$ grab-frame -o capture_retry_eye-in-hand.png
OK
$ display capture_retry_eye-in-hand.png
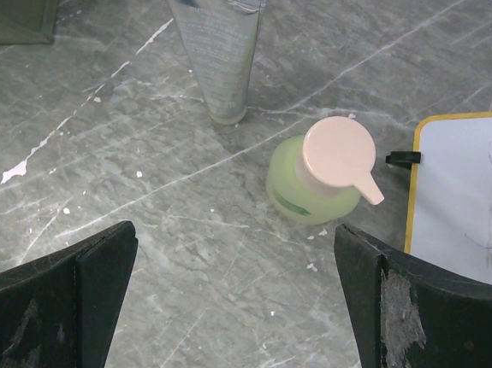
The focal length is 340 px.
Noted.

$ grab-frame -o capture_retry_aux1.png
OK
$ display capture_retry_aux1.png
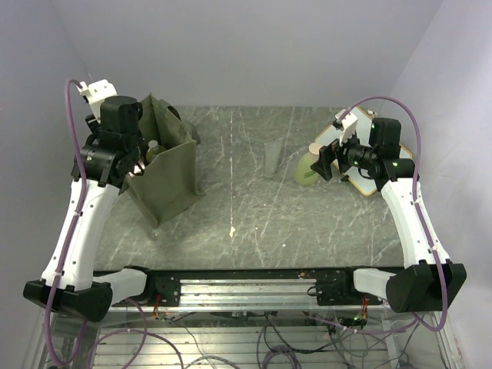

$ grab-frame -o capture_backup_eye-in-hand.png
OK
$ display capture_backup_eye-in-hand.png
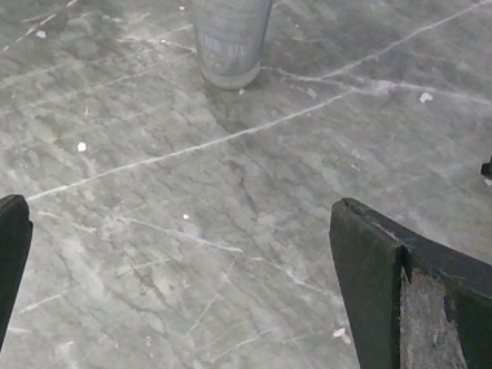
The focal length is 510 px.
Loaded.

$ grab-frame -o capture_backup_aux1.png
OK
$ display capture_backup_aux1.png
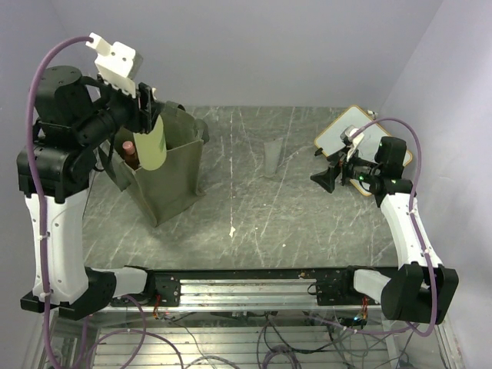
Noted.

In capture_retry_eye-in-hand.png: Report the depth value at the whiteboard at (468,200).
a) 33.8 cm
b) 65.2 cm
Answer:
a)
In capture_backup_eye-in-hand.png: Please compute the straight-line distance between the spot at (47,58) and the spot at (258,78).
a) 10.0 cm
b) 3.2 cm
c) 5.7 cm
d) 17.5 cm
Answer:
d)
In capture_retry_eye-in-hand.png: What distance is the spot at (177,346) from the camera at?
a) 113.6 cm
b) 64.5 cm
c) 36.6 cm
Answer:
c)
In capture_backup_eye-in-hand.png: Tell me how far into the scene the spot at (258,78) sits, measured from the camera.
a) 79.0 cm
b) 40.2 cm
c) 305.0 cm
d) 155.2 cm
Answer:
b)
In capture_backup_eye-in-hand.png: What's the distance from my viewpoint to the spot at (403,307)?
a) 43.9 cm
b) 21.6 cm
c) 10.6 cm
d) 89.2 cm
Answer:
c)
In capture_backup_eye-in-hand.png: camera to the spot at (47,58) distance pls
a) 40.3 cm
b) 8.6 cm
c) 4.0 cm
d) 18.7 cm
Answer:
a)
